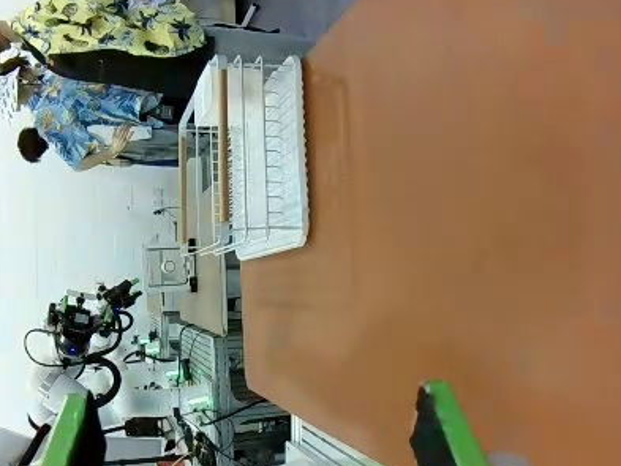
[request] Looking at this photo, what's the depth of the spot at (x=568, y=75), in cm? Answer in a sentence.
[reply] The spot at (x=568, y=75) lies at roughly 39.4 centimeters from the camera.
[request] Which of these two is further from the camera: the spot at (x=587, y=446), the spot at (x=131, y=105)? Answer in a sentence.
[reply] Given the spot at (x=587, y=446) and the spot at (x=131, y=105), the farther one from the lens is the spot at (x=131, y=105).
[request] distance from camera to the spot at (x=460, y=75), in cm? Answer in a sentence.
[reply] In camera coordinates, the spot at (x=460, y=75) has a depth of 52.5 centimeters.
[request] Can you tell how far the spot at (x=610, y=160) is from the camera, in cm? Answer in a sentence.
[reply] From where the picture was taken, the spot at (x=610, y=160) is about 36.0 centimeters away.
